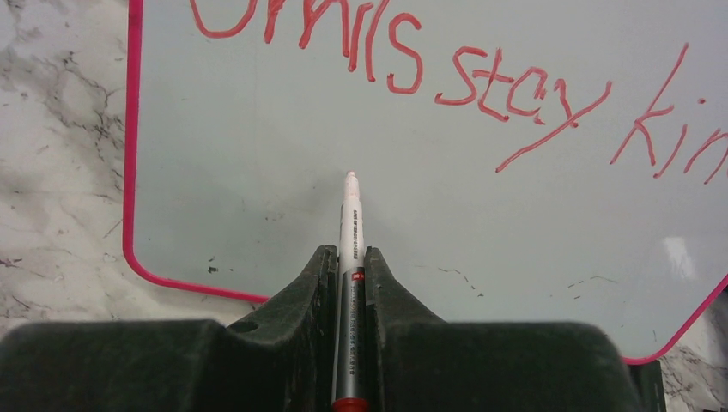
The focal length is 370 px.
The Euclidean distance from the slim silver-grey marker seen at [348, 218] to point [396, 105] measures 7.5 cm.
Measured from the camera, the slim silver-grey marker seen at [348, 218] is 15.7 cm away.
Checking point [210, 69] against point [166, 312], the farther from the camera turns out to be point [166, 312].
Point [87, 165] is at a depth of 28.0 cm.
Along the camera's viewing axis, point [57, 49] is 31.3 cm out.
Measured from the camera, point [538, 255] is 24.9 cm away.
